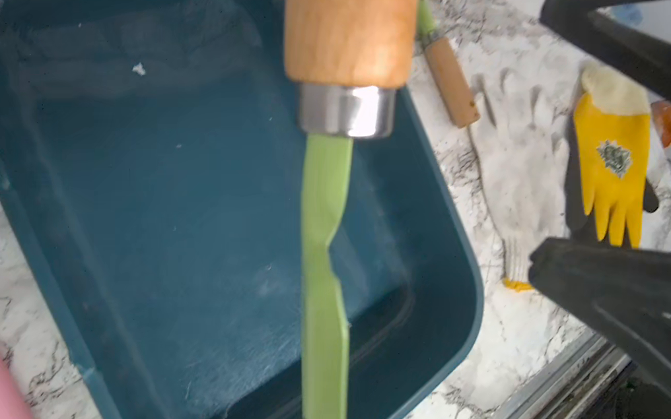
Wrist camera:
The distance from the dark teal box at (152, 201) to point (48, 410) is 13.0 centimeters.
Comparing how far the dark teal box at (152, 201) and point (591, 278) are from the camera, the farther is the dark teal box at (152, 201).
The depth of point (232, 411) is 30.4 centimeters.
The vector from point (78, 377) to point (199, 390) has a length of 7.5 centimeters.
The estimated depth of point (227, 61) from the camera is 32.6 centimeters.
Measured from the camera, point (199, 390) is 29.5 centimeters away.
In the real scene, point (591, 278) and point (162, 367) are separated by 26.5 centimeters, point to point.
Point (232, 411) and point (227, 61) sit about 23.5 centimeters from each other.
